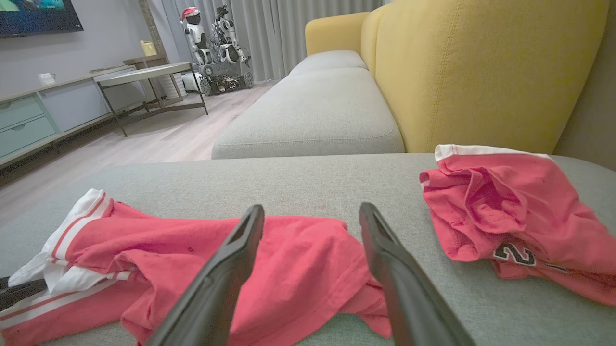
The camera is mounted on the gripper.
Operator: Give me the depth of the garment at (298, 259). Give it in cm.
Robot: 19.6 centimeters
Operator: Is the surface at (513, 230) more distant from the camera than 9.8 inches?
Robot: no
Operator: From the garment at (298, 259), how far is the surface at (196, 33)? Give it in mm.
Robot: 3931 millimeters
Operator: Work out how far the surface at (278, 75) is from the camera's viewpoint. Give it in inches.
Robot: 142.1 inches
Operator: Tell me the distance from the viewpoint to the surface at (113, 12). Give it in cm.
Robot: 248.0 centimeters
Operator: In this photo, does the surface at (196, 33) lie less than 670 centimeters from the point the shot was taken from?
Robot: yes
